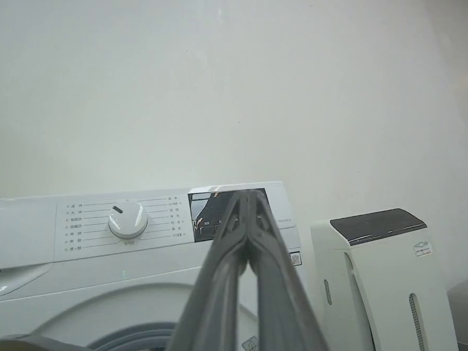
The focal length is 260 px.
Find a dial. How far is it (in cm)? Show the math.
Pixel: (127, 219)
Edges: (123, 202), (132, 238)
Size in the image = sqrt((132 - 123)^2 + (238 - 202)^2) = 37 px
Real size: about 5.8 cm
Depth = focal length * real size / size in the image = 260 * 5.8 / 37 = 40.8 cm
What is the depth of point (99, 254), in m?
0.382
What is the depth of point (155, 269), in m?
0.398
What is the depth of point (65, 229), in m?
0.381
